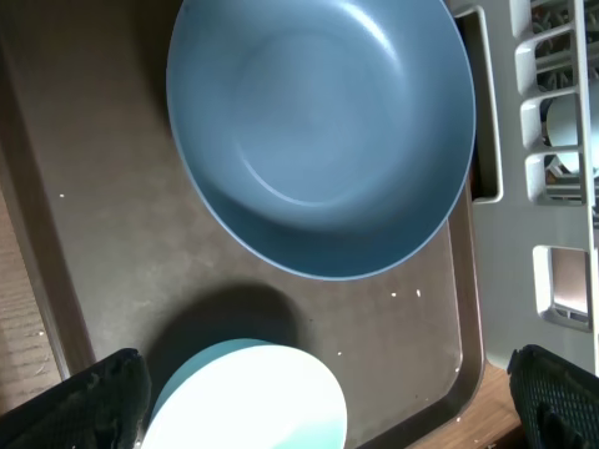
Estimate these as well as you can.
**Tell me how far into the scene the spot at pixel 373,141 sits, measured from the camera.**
about 292 millimeters

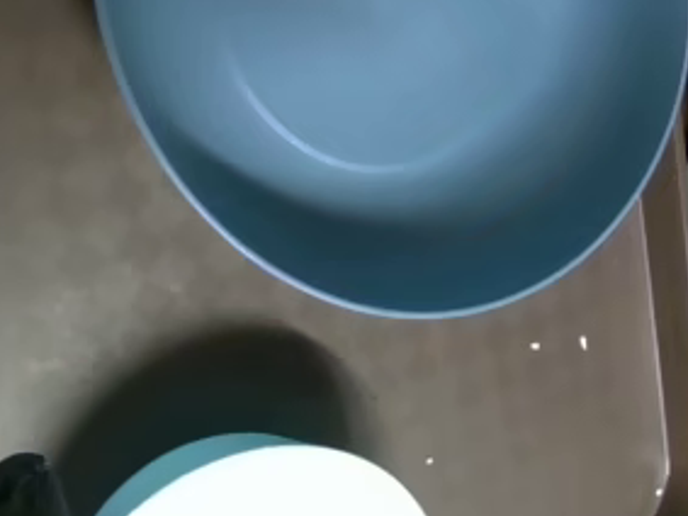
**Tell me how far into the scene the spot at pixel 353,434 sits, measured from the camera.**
about 289 millimeters

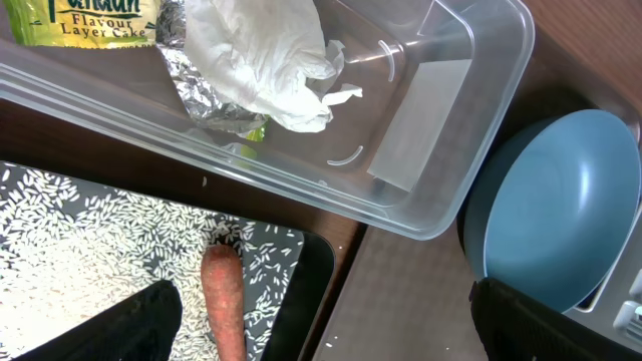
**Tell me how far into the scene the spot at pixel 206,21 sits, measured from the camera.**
about 156 millimeters

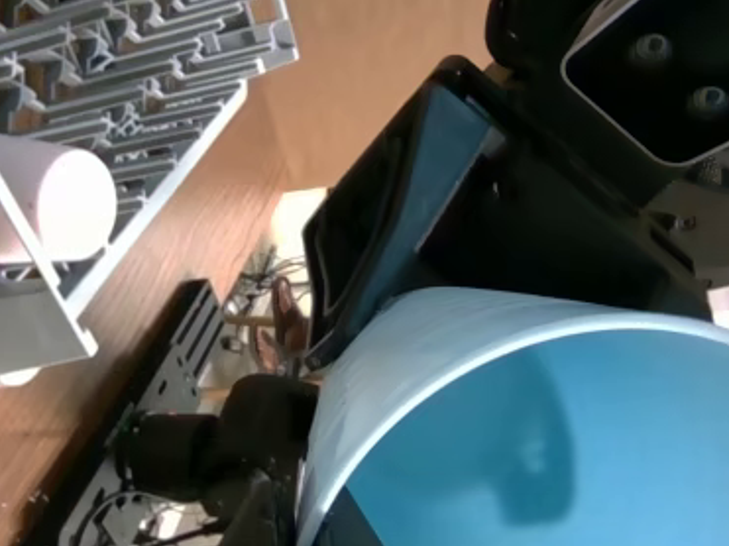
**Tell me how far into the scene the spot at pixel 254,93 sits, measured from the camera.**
about 838 millimeters

